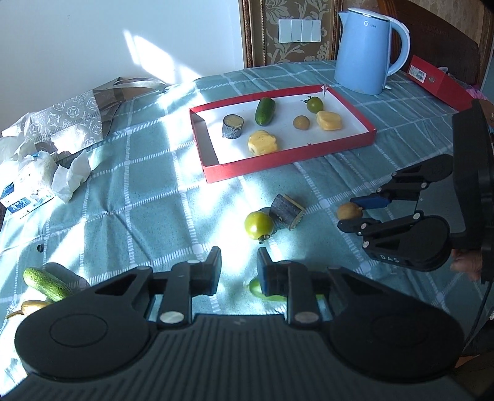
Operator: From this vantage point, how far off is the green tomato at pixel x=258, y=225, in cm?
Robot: The camera is 26.0 centimetres from the green tomato at pixel x=258, y=225.
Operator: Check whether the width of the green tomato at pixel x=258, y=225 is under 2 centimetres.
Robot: No.
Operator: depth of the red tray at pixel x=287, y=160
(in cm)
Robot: It's 34.5 centimetres away.
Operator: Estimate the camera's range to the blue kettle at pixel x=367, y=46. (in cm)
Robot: Roughly 42.0 centimetres.
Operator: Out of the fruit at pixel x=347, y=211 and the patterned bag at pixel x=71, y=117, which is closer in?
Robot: The fruit is nearer.
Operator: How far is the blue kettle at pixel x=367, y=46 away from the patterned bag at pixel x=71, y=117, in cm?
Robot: I'd say 72.1 centimetres.
